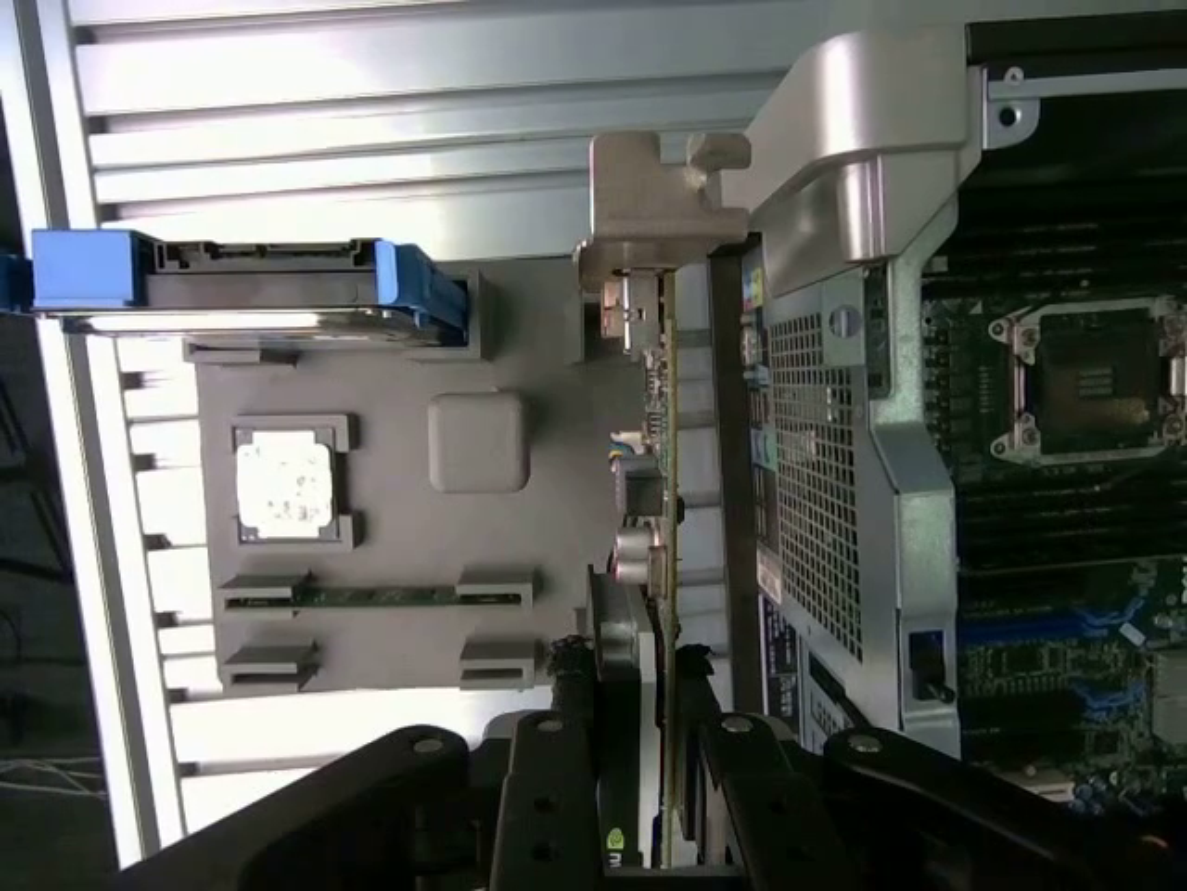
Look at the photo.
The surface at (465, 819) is 26.5 centimeters above the tabletop.
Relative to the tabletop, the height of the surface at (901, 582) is 16.4 centimeters.
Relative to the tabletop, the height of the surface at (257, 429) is 1.9 centimeters.
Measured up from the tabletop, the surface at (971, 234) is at 1.8 centimeters.
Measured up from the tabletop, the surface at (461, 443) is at 14.4 centimeters.
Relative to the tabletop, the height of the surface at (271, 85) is 0.0 centimeters.
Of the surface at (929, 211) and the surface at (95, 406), the surface at (95, 406) is lower.
